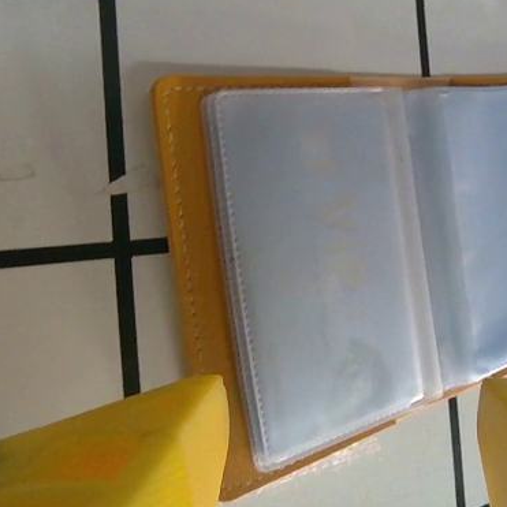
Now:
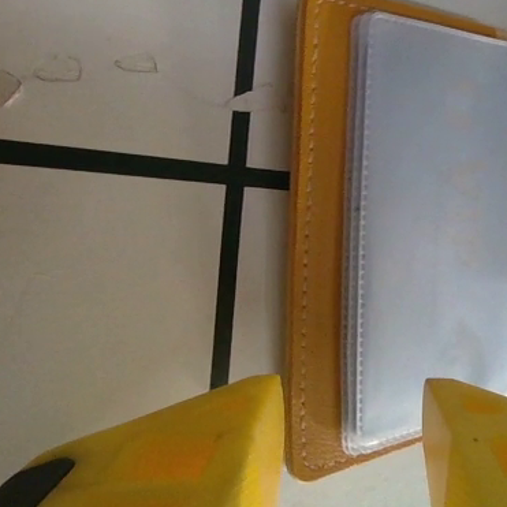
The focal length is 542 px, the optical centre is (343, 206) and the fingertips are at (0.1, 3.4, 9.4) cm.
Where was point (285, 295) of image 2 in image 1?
[184, 344]
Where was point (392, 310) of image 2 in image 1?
[282, 341]
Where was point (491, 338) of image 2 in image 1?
[390, 349]
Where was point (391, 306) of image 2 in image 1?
[281, 338]
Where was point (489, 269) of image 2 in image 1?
[377, 288]
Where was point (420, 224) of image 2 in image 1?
[296, 262]
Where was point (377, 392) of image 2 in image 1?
[279, 414]
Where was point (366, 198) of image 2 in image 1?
[239, 249]
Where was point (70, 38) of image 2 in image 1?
out of view
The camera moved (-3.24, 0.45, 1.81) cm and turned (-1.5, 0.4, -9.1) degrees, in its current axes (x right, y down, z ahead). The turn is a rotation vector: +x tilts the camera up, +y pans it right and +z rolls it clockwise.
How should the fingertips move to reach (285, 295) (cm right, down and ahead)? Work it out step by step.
Same point in image 1: (184, 344)
Lens distortion: small
Without the rotation = (184, 344) rotated by (1.5, -0.4, 9.1) degrees = (162, 302)
Parallax in x = 162 − 285 = -123 px
Pixels from centre = 162 − 343 = -181 px
Depth = (focal length × move right − pixels from centre × move ahead) ÷ parallax = (542 × (-3.24) − (-181) × 1.81) ÷ (-123) = (-1756.08 − (-327.61)) ÷ (-123) = -1428.47 ÷ (-123) = 11.6 cm
Right of the camera = (x − centre x) × depth ÷ focal length = (285 − 343) × 11.6 ÷ 542 = -1.2 cm
Down from the camera = (y − centre y) × depth ÷ focal length = (295 − 206) × 11.6 ÷ 542 = 1.9 cm
Offset = (right, down, depth) − fingertips = (-1.2, 1.9, 11.6) − (0.1, 3.4, 9.4) = (-1.3, -1.5, 2.2) cm
Between the fingers? no
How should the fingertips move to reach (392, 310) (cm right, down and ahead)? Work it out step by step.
Same point in image 1: (282, 341)
Lens distortion: small
Without the rotation = (282, 341) rotated by (1.5, -0.4, 9.1) degrees = (259, 315)
Parallax in x = 259 − 392 = -133 px
Pixels from centre = 259 − 343 = -84 px
Depth = (focal length × move right − pixels from centre × move ahead) ÷ parallax = (542 × (-3.24) − (-84) × 1.81) ÷ (-133) = (-1756.08 − (-152.04)) ÷ (-133) = -1604.04 ÷ (-133) = 12.1 cm
Right of the camera = (x − centre x) × depth ÷ focal length = (392 − 343) × 12.1 ÷ 542 = 1.1 cm
Down from the camera = (y − centre y) × depth ÷ focal length = (310 − 206) × 12.1 ÷ 542 = 2.3 cm
Offset = (right, down, depth) − fingertips = (1.1, 2.3, 12.1) − (0.1, 3.4, 9.4) = (1.0, -1.1, 2.7) cm
Between the fingers? no
